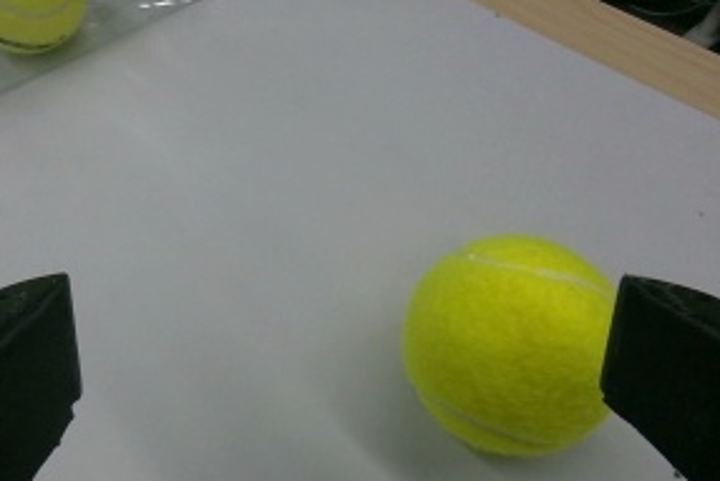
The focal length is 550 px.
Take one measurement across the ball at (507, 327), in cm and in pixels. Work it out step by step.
Physical size ≈ 6.3 cm
Endpoints: (501, 453), (512, 234)
Apparent size = sqrt((512 - 501)^2 + (453 - 234)^2) = 219 px
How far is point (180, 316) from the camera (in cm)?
21.5
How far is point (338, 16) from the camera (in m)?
0.327
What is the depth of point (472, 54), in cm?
30.8
